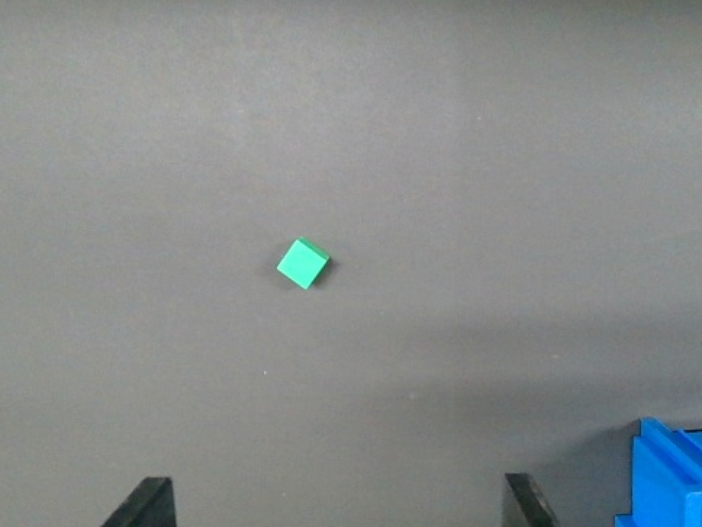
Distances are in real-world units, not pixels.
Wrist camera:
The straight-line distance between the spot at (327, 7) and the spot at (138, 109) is 20.7 centimetres.
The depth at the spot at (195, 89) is 56.2 centimetres.
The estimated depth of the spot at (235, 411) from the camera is 60.1 centimetres.
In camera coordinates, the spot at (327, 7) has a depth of 54.5 centimetres.
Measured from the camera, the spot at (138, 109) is 56.7 centimetres away.
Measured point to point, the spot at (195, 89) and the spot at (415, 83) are 21.3 centimetres apart.
